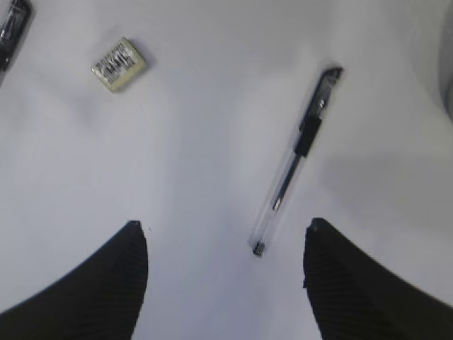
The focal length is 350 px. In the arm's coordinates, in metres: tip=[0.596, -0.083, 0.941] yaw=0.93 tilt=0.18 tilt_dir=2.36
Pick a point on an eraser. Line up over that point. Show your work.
Eraser: at (119, 64)
Spot straight below the gripper: (216, 143)
Offset right in the image ≈ -0.065 m
Offset up in the image ≈ 0.057 m
Image right, in the arm's axes = (cos(yaw), sin(yaw)) = (cos(0.93), sin(0.93)) = (0.598, 0.802)
Image up, in the arm's axes = (-sin(yaw), cos(yaw)) = (-0.802, 0.598)
Move = offset right × image right + offset up × image up = -0.065 × (0.598, 0.802) + 0.057 × (-0.802, 0.598) = (-0.085, -0.018) m
Target = tip + move = (0.596, -0.083) + (-0.085, -0.018) = (0.511, -0.101) m
Distance to move = √((-0.085)² + (-0.018)²) = 0.087 m
Already lined up (within 0.02 m)? 0.087 ≥ 0.02, so no
